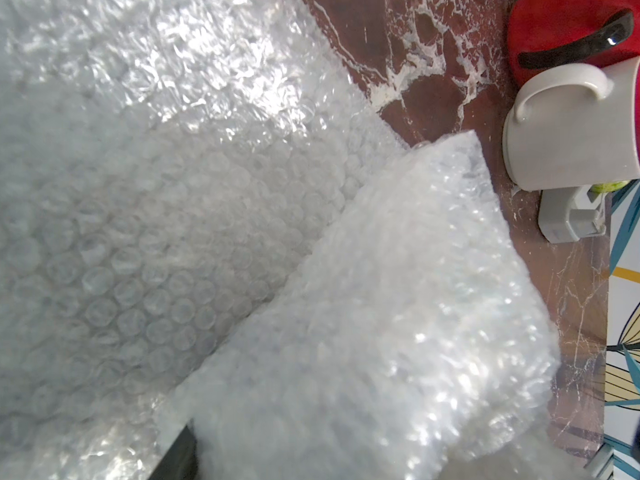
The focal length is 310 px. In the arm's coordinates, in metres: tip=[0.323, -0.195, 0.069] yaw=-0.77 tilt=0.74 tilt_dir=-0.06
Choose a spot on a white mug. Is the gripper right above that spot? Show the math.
White mug: at (579, 134)
Spot straight below the gripper: (215, 375)
Error right in the image ≈ 0.274 m
Error up in the image ≈ 0.135 m
Image right, in the arm's axes = (cos(yaw), sin(yaw)) = (cos(-0.77), sin(-0.77)) = (0.718, -0.696)
Image up, in the arm's axes = (-sin(yaw), cos(yaw)) = (0.696, 0.718)
Move = error right · image right + error up · image up = 0.274 · (0.718, -0.696) + 0.135 · (0.696, 0.718) = (0.291, -0.094) m
Target = tip + move = (0.323, -0.195) + (0.291, -0.094) = (0.614, -0.289) m
Distance to move = √(0.291² + (-0.094)²) = 0.306 m
Lined up (within 0.02 m)? 0.306 ≥ 0.02, so no
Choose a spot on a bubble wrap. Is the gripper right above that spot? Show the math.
Bubble wrap: at (111, 149)
Spot straight below the gripper: (215, 375)
Error right in the image ≈ -0.040 m
Error up in the image ≈ 0.087 m
Image right, in the arm's axes = (cos(yaw), sin(yaw)) = (cos(-0.77), sin(-0.77)) = (0.718, -0.696)
Image up, in the arm's axes = (-sin(yaw), cos(yaw)) = (0.696, 0.718)
Move = error right · image right + error up · image up = -0.040 · (0.718, -0.696) + 0.087 · (0.696, 0.718) = (0.032, 0.090) m
Target = tip + move = (0.323, -0.195) + (0.032, 0.090) = (0.355, -0.105) m
Distance to move = √(0.032² + 0.090²) = 0.096 m
Lined up (within 0.02 m)? 0.096 ≥ 0.02, so no
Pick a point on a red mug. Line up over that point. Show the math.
Red mug: at (597, 23)
Spot straight below the gripper: (215, 375)
Error right in the image ≈ 0.270 m
Error up in the image ≈ 0.206 m
Image right, in the arm's axes = (cos(yaw), sin(yaw)) = (cos(-0.77), sin(-0.77)) = (0.718, -0.696)
Image up, in the arm's axes = (-sin(yaw), cos(yaw)) = (0.696, 0.718)
Move = error right · image right + error up · image up = 0.270 · (0.718, -0.696) + 0.206 · (0.696, 0.718) = (0.337, -0.040) m
Target = tip + move = (0.323, -0.195) + (0.337, -0.040) = (0.660, -0.235) m
Distance to move = √(0.337² + (-0.040)²) = 0.339 m
Lined up to begin with (within 0.02 m)? 0.339 ≥ 0.02, so no
